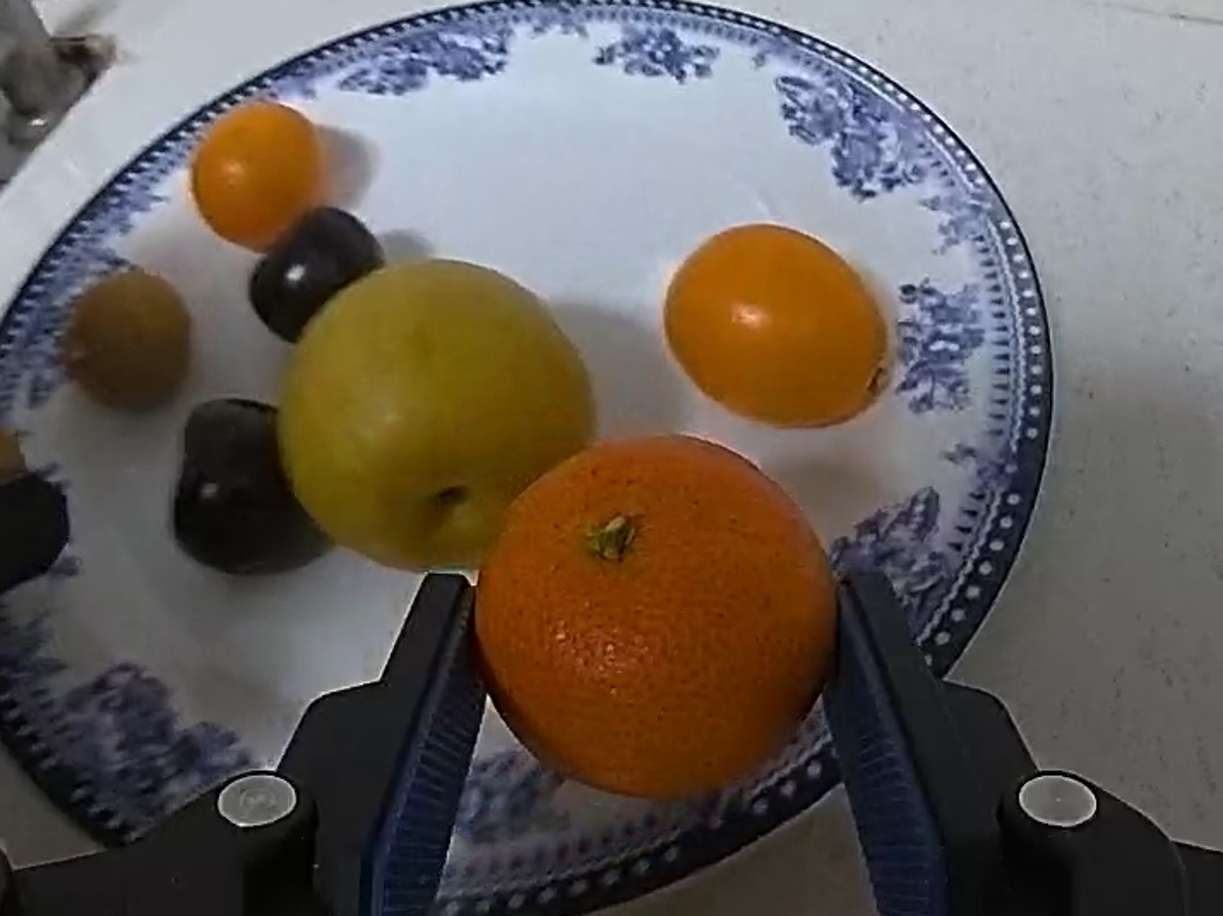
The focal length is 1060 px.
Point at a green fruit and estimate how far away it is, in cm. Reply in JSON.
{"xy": [432, 386], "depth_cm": 14.4}
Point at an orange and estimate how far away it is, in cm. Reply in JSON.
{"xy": [651, 594], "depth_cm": 10.0}
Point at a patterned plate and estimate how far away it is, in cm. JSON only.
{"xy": [547, 139], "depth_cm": 23.7}
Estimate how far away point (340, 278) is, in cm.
19.4
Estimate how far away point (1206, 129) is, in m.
0.223
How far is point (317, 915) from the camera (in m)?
0.065
